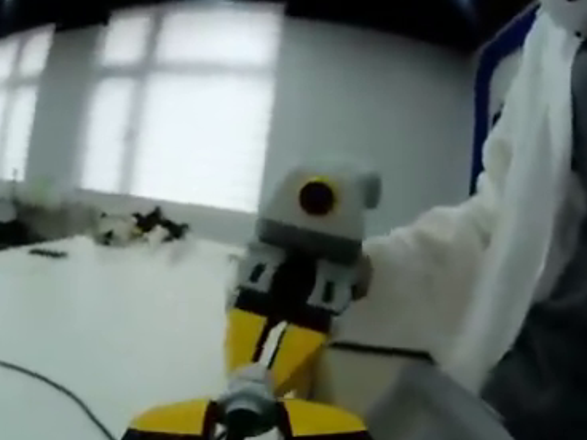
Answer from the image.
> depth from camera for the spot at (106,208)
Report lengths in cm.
Around 236.9 cm.
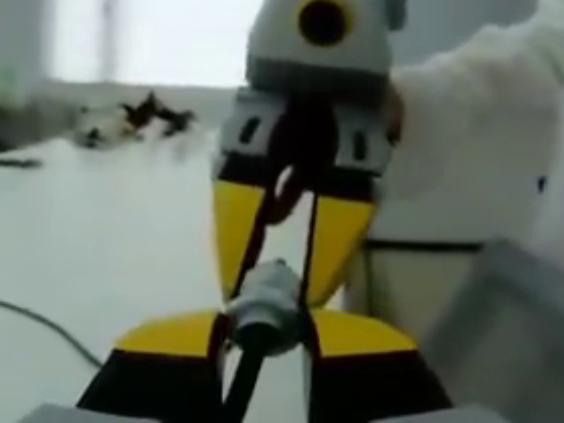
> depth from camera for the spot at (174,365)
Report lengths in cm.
Around 8.4 cm.
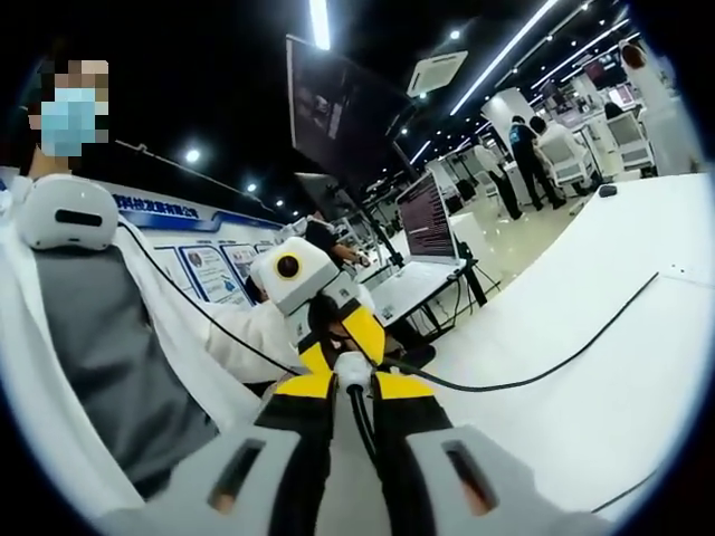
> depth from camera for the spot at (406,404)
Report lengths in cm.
Around 7.7 cm.
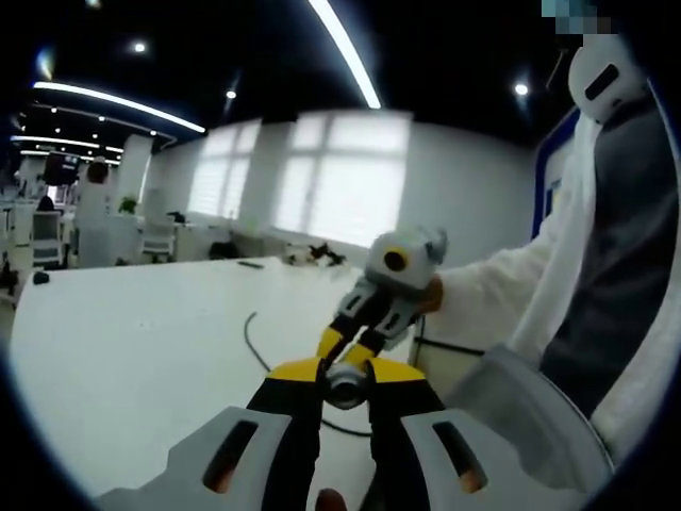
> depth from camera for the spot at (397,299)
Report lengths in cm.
Around 24.6 cm.
